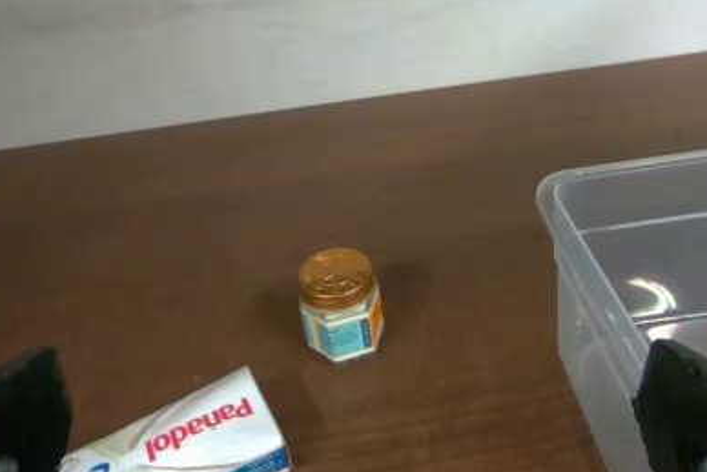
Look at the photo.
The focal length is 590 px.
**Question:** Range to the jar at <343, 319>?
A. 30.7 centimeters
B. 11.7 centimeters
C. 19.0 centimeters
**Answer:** A

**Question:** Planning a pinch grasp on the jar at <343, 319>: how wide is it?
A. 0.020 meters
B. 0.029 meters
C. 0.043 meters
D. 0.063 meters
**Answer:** C

